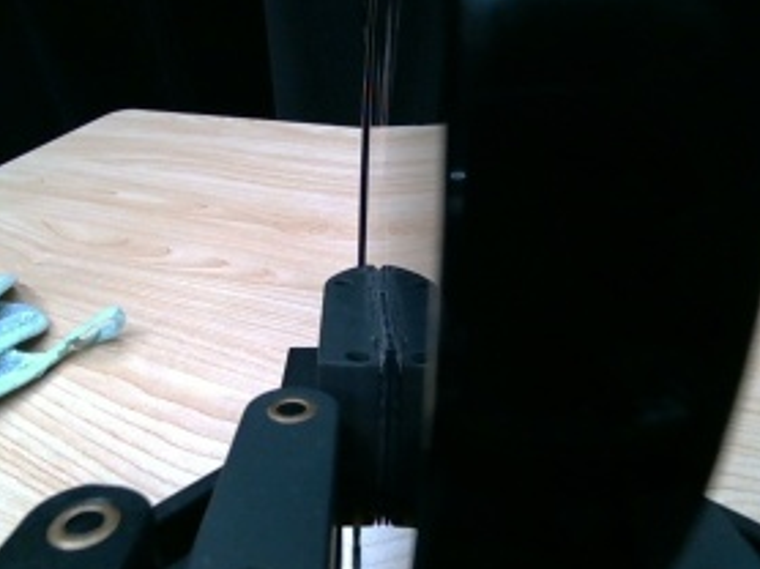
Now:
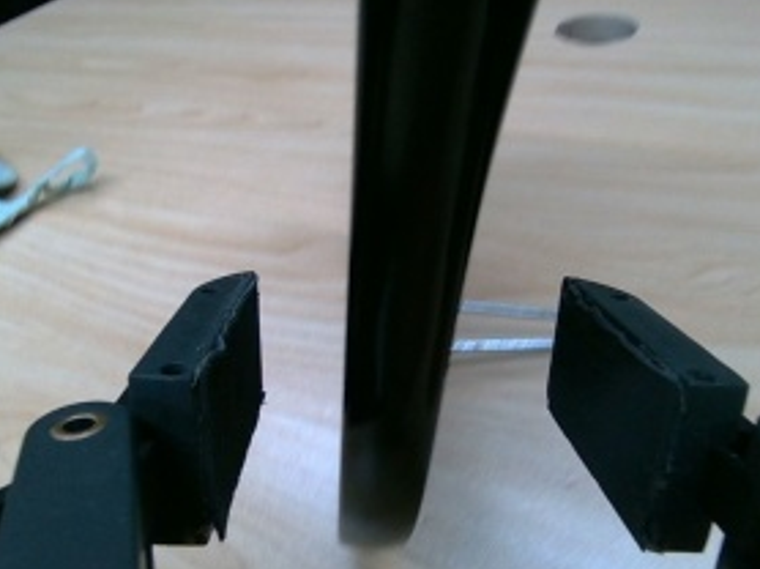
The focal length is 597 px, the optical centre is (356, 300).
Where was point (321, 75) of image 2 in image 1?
[338, 230]
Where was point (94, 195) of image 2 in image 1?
[119, 349]
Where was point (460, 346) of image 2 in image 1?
hidden
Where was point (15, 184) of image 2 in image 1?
[46, 331]
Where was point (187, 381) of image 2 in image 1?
on the gripper
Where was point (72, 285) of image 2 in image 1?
[94, 454]
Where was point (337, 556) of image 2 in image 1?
out of view
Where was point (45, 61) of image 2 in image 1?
[81, 188]
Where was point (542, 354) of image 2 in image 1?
out of view
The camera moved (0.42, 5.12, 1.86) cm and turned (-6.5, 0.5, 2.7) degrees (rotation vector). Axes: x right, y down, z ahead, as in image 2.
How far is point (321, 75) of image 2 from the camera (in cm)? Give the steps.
In image 1: (338, 230)
Lens distortion: small
Corrected for the turn = (338, 230) rotated by (6.5, -0.5, -2.7) degrees = (327, 161)
Shift in y = 161 - 75 = 86 px
Pixels from centre = 161 - 300 = -139 px
Depth = (focal length * move down - pixels from centre * move ahead) / shift = (597 * 5.12 - (-139) * 1.86) / 86 = (3056.64 - (-258.54)) / 86 = 3315.18 / 86 = 38.5 cm
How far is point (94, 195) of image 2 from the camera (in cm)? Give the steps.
In image 1: (119, 349)
Lens distortion: small
Corrected for the turn = (119, 349) rotated by (6.5, -0.5, -2.7) degrees = (115, 292)
Shift in y = 292 - 195 = 97 px
Pixels from centre = 292 - 300 = -8 px
Depth = (focal length * move down - pixels from centre * move ahead) / shift = (597 * 5.12 - (-8) * 1.86) / 97 = (3056.64 - (-14.88)) / 97 = 3071.52 / 97 = 31.7 cm
